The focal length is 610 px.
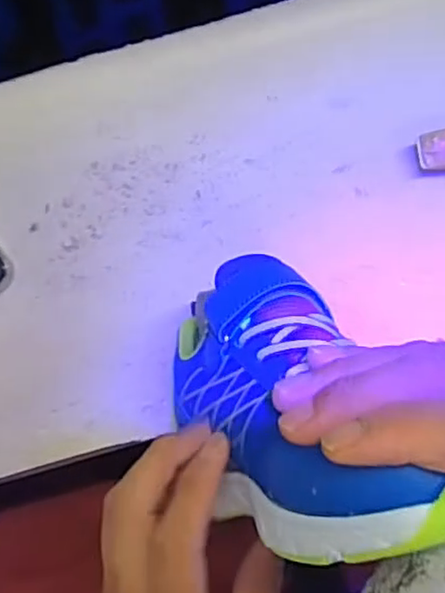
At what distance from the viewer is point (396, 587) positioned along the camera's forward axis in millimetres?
191

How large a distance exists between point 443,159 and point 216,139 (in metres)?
0.147

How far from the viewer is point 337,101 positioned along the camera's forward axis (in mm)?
407

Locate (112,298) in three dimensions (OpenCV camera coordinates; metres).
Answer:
(-0.071, 0.000, 0.397)

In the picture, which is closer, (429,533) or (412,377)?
(429,533)

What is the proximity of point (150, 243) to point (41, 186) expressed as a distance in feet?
0.273

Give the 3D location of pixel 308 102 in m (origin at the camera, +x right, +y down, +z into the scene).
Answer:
(0.058, -0.133, 0.406)

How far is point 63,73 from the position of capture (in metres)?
0.406

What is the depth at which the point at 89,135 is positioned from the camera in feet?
1.331

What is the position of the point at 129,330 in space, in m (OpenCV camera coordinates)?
(-0.060, 0.020, 0.398)

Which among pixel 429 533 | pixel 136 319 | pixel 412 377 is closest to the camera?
pixel 429 533

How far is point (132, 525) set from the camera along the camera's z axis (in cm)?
28.5

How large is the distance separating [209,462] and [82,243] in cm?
18.2

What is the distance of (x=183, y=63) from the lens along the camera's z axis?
1.329ft

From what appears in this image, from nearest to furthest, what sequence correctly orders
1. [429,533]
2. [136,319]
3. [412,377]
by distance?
[429,533], [412,377], [136,319]

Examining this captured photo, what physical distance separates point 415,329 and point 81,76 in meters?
0.277

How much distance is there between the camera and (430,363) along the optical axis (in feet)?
0.703

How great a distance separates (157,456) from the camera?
29.3 centimetres

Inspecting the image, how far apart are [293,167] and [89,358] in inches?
7.16

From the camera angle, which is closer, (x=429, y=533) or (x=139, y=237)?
(x=429, y=533)

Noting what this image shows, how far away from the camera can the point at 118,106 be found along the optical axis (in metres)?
0.405

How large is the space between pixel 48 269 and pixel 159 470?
16.8 cm
